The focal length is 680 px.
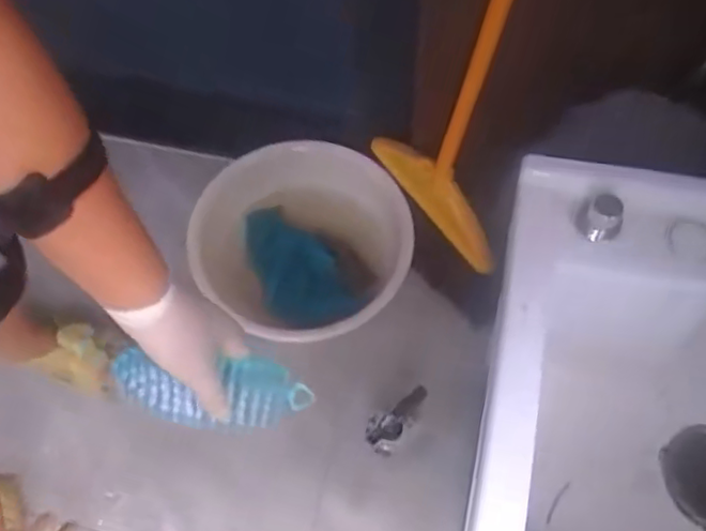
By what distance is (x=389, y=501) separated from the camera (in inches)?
34.51

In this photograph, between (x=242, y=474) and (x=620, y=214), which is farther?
(x=242, y=474)

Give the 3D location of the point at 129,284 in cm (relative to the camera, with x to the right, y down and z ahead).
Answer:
(-14.6, 1.2, 44.5)

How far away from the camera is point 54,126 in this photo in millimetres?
364

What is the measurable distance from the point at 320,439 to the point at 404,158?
15.34 inches

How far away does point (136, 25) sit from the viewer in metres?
0.988

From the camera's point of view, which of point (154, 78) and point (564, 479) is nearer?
point (564, 479)

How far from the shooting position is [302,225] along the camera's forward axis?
1019mm

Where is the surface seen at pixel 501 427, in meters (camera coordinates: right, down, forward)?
(0.114, 0.124, 0.522)

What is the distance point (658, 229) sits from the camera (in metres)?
0.607

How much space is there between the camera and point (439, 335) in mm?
981

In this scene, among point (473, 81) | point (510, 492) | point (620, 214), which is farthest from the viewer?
point (473, 81)

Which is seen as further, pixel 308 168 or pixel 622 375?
pixel 308 168

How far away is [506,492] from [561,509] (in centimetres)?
25.0

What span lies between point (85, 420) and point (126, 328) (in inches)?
20.62

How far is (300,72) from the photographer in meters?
1.011

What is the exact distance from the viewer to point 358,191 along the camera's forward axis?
970 millimetres

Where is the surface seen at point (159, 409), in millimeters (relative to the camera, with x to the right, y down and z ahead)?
(-158, 118, 557)

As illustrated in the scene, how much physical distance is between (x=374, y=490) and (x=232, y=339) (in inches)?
16.56

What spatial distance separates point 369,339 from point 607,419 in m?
0.357

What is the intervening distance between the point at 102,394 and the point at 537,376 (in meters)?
0.638

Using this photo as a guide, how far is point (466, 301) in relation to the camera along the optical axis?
0.994 metres

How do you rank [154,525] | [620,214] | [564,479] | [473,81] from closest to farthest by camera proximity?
[620,214] < [564,479] < [154,525] < [473,81]
